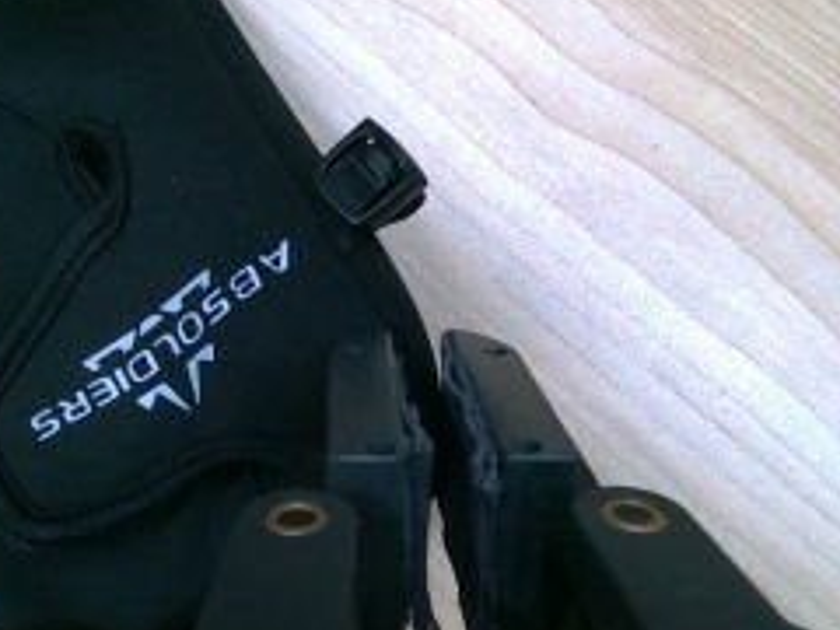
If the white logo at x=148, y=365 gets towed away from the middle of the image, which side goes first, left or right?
left
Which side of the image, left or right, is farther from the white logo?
right
